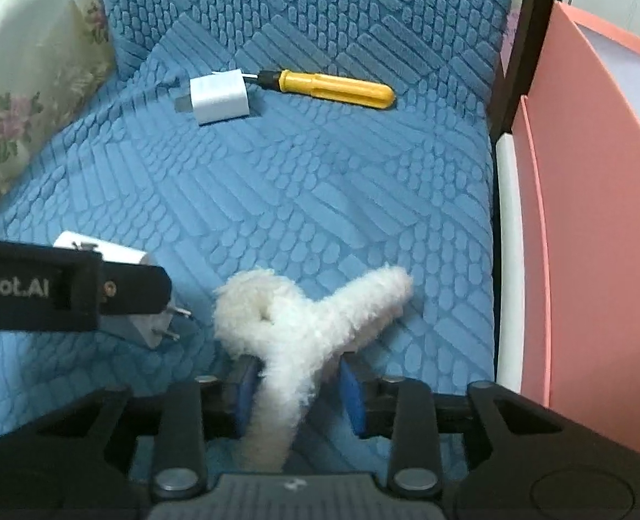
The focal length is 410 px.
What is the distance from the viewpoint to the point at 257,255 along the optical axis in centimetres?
25.1

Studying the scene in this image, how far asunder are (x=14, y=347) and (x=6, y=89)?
0.230m

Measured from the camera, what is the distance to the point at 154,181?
29.0 centimetres

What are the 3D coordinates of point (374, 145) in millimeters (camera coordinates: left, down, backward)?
(-41, -85, -290)

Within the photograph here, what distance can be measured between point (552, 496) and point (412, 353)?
0.165 metres

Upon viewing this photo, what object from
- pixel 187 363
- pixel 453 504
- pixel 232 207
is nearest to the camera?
pixel 453 504

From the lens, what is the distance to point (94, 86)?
31.3 centimetres

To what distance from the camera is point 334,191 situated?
284 mm

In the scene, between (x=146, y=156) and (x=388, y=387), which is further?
(x=146, y=156)

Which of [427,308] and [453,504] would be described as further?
[427,308]

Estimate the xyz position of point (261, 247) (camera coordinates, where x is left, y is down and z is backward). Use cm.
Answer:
(3.7, -0.8, -25.6)

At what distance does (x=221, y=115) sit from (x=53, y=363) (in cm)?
22.2

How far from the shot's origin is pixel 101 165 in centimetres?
30.1

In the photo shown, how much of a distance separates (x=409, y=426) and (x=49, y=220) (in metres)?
0.308

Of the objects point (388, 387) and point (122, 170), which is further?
point (122, 170)

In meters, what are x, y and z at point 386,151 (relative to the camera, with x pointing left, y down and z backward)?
(-0.049, -0.080, -0.289)

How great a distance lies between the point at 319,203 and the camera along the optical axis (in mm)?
279

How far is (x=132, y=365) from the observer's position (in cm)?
20.3

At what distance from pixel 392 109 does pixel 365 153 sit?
0.039 meters

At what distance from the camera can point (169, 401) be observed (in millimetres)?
78

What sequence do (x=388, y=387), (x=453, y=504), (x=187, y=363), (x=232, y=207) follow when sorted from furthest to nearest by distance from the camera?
1. (x=232, y=207)
2. (x=187, y=363)
3. (x=388, y=387)
4. (x=453, y=504)

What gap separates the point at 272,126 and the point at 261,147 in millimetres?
18

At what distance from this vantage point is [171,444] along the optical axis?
6.2 cm
